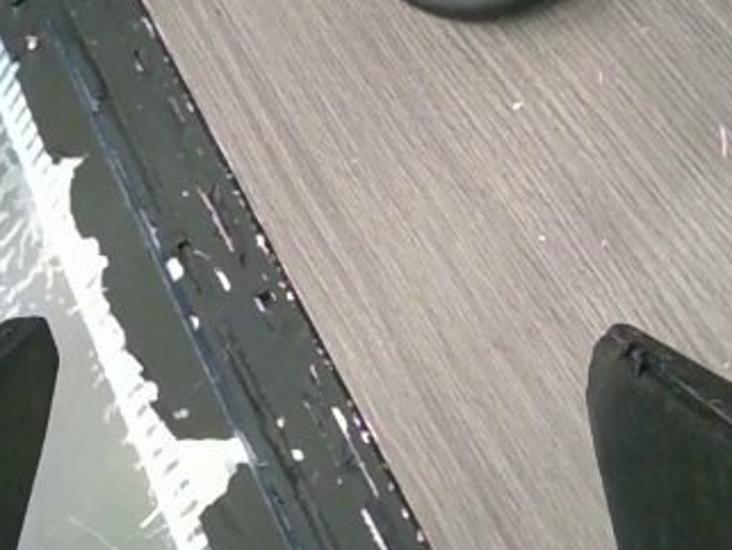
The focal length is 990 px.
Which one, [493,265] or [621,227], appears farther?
[493,265]

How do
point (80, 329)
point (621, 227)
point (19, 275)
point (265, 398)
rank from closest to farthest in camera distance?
point (621, 227)
point (265, 398)
point (80, 329)
point (19, 275)

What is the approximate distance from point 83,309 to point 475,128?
9.90 inches

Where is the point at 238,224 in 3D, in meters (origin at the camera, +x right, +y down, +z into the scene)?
(-0.059, -0.023, 0.451)

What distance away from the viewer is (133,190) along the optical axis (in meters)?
0.498

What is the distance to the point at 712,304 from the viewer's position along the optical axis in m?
0.316

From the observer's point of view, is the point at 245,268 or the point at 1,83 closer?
the point at 245,268

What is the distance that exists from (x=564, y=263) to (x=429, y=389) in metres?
0.074

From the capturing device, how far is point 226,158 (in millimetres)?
457

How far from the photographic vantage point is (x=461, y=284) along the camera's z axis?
0.376 meters

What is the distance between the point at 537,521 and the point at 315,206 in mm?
157

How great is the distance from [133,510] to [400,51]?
260 millimetres

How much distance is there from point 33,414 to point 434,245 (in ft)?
0.838

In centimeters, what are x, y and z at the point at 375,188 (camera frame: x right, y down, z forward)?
(0.4, -3.6, 40.2)

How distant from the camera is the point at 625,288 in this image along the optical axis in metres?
0.334

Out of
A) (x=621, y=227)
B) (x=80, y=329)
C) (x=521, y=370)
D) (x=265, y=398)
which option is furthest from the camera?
(x=80, y=329)

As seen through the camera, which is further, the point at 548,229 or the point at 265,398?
the point at 265,398

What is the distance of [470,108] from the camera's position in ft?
1.227

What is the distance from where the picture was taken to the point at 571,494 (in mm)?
346

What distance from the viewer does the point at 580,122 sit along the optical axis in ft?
1.134

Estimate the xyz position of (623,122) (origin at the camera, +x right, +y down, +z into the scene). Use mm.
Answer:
(87, -52, 336)

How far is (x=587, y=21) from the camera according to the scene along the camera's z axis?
0.344 m

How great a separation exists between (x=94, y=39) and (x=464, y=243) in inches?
10.32
